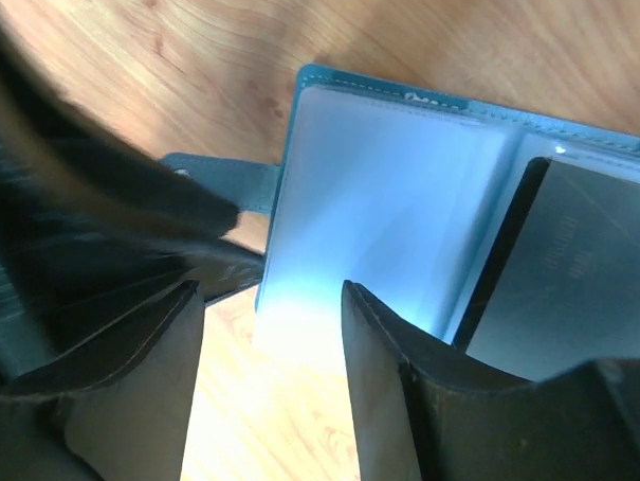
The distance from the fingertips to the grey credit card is 3.9 inches.
